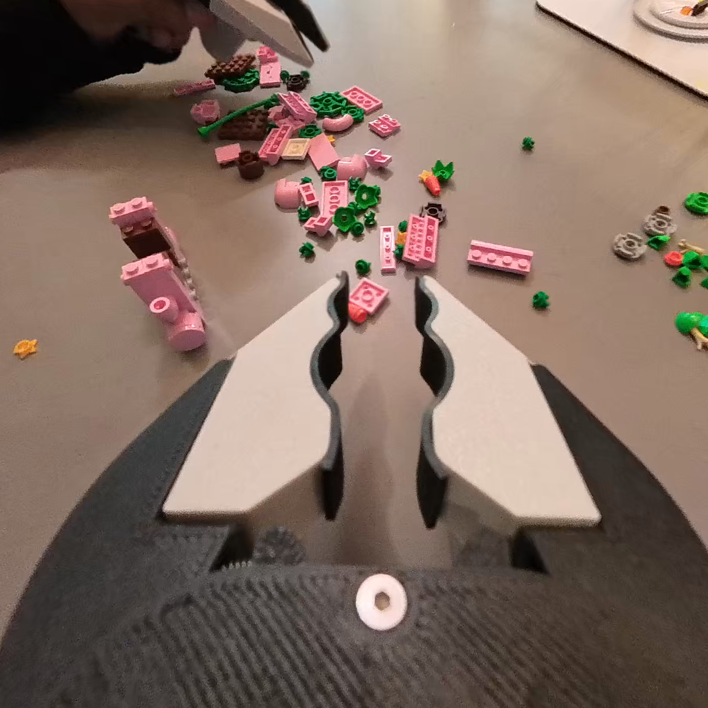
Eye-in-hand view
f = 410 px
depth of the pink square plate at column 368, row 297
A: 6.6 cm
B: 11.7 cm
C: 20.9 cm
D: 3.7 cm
C
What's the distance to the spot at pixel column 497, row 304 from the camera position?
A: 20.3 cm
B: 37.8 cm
A
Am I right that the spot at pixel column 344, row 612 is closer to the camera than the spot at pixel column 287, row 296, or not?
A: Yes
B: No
A
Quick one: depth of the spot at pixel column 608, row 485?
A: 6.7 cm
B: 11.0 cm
A
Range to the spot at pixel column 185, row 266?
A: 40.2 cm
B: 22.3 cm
B
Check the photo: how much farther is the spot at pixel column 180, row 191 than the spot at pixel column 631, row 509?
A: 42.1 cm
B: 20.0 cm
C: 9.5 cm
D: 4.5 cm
B
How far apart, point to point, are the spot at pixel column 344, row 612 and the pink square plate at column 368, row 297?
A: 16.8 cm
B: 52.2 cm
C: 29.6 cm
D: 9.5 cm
A
